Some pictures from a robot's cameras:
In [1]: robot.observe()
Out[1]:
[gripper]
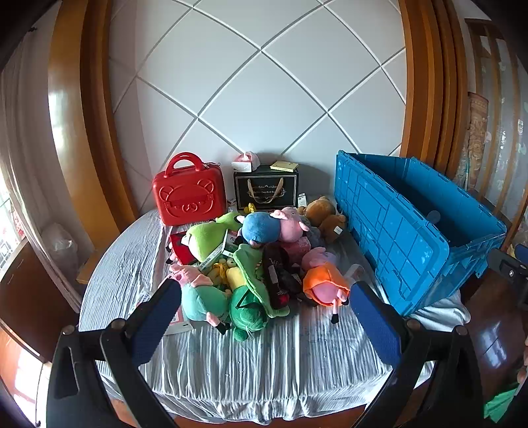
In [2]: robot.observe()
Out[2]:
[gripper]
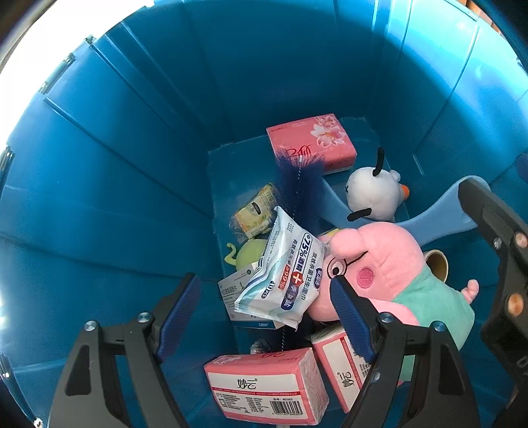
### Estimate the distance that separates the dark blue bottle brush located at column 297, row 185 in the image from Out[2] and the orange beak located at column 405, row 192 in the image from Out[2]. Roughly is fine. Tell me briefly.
Approximately 15 centimetres.

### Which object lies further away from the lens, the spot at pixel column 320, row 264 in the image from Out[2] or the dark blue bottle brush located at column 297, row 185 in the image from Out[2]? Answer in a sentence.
It's the dark blue bottle brush located at column 297, row 185 in the image from Out[2].

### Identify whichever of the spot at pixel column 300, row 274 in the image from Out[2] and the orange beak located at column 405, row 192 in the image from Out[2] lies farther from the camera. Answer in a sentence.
That would be the orange beak located at column 405, row 192 in the image from Out[2].

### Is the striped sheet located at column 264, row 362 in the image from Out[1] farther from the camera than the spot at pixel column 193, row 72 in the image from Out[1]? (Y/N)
N

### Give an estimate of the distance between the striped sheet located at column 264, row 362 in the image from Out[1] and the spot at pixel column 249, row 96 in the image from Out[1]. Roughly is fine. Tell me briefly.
Around 92 centimetres.

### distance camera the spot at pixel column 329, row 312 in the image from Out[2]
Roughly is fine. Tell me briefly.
Roughly 17 centimetres from the viewpoint.

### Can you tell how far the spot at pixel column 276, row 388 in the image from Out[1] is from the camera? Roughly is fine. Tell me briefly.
34 centimetres or so.

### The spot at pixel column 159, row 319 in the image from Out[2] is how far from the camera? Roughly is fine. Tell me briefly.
Looks like 7 centimetres.

